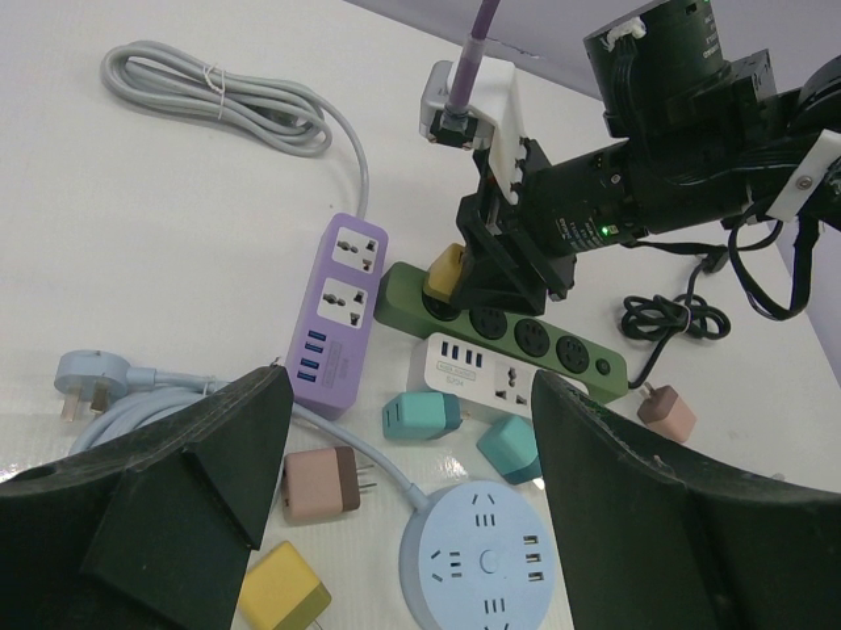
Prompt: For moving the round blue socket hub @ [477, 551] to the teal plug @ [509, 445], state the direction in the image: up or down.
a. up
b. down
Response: a.

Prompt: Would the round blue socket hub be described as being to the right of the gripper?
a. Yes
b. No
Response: a.

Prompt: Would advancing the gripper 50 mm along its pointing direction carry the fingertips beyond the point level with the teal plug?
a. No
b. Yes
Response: a.

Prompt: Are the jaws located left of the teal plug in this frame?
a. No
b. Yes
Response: b.

